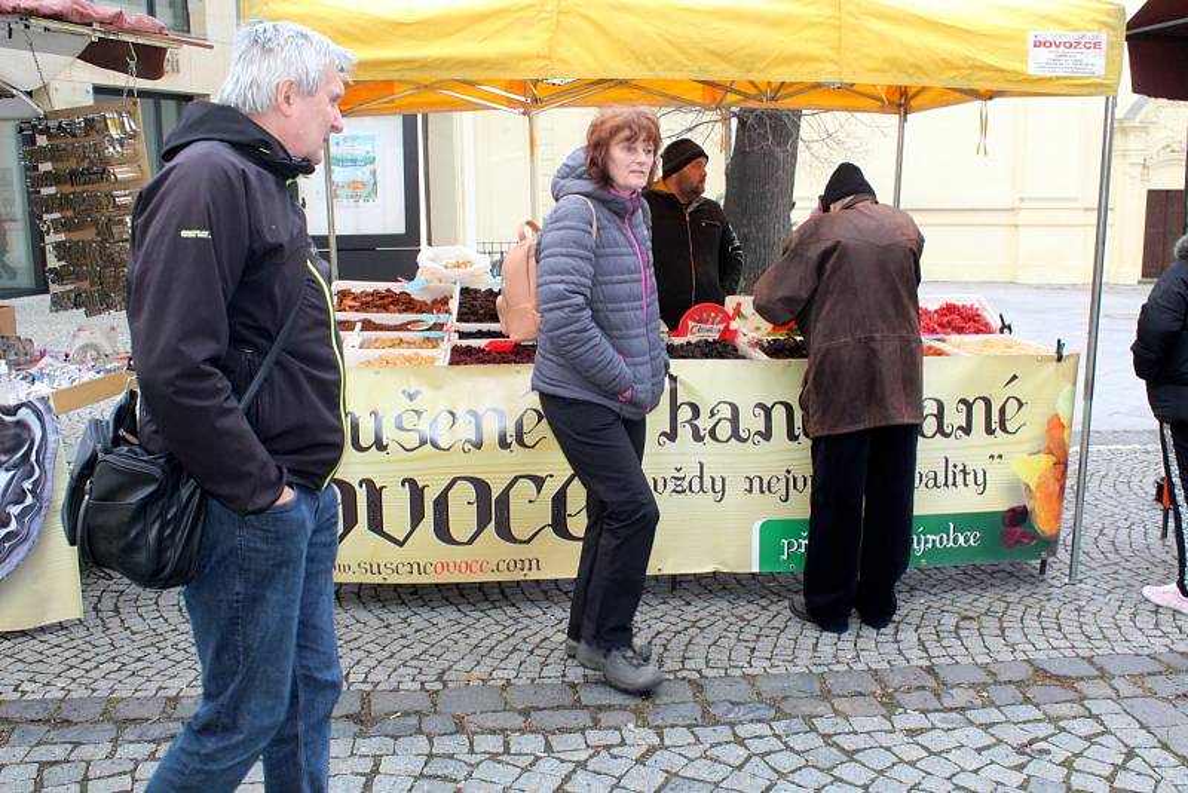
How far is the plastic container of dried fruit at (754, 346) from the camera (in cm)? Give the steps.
Edge pixels: (737, 333), (769, 359)
True span ≈ 18.2 cm
Apparent span = √((769 − 737)² + (359 − 333)²) = 41 px
Focal length ≈ 1080 px
Distance = focal length × true span / apparent span = 1080 × 18.2 / 41 = 479.4 cm
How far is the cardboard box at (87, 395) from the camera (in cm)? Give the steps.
Edge pixels: (53, 403), (132, 376)
True span ≈ 36.6 cm
Apparent span = √((132 − 53)² + (403 − 376)²) = 83 px
Distance = focal length × true span / apparent span = 1080 × 36.6 / 83 = 476.2 cm
